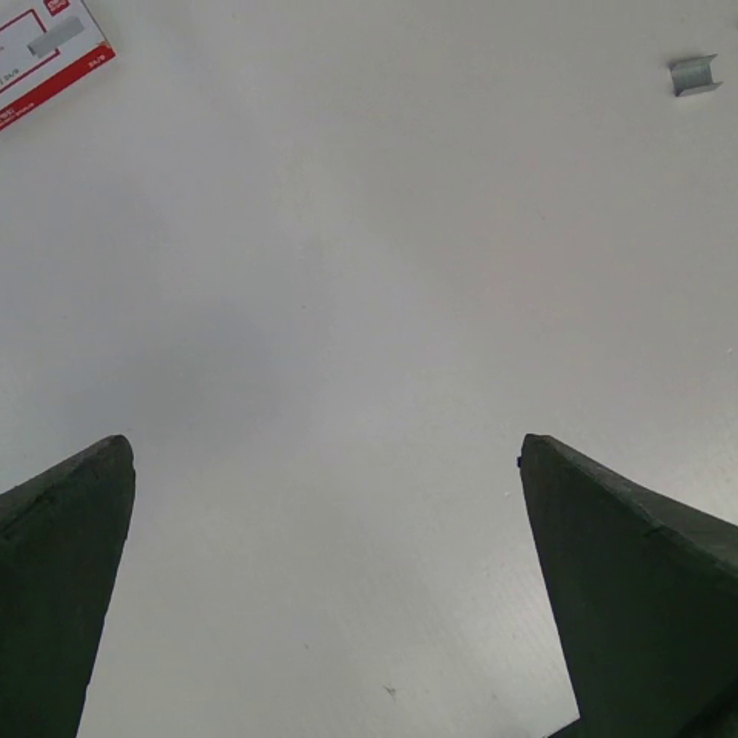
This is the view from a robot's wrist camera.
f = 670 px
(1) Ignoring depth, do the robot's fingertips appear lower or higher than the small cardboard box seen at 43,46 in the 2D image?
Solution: lower
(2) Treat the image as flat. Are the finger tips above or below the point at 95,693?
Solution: above
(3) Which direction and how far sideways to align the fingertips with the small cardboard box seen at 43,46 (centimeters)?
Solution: left 12.7 centimeters
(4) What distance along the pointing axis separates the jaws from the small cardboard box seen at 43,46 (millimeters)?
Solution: 218 millimeters
